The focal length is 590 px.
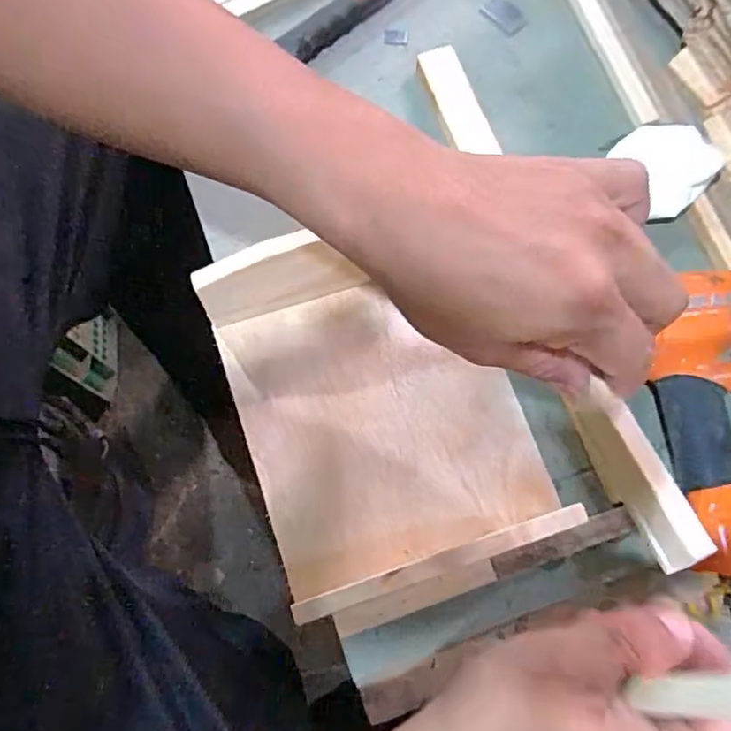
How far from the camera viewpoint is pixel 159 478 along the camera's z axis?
2.874ft

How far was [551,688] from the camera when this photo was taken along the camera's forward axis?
0.21m

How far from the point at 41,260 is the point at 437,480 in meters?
0.40

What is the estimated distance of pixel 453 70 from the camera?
52.5 cm

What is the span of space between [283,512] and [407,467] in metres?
0.09

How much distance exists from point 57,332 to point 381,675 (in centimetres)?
42.3

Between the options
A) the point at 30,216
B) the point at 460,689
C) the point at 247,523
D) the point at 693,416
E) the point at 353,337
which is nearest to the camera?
the point at 460,689

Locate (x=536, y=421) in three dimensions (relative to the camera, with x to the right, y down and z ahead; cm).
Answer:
(12.5, 4.4, 42.8)

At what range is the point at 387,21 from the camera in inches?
21.34

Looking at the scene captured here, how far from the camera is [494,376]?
1.396ft

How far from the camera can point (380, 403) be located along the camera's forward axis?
1.383 ft

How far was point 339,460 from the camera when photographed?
0.41 meters

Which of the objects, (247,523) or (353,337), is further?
(247,523)

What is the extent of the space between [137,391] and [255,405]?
59.2 centimetres

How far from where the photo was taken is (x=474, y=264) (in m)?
0.23

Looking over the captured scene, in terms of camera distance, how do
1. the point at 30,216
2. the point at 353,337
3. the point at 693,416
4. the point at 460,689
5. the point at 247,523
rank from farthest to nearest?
the point at 247,523
the point at 30,216
the point at 353,337
the point at 693,416
the point at 460,689

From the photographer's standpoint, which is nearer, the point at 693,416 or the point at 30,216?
the point at 693,416

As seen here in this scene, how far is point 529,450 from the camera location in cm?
40.7

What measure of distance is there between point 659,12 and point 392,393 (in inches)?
15.97

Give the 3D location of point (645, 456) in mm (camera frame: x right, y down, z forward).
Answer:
(124, 42, 258)

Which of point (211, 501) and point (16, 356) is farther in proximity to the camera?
point (211, 501)

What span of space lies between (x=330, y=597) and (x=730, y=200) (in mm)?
429

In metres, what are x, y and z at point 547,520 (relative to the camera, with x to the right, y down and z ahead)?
(0.106, 0.093, 0.337)
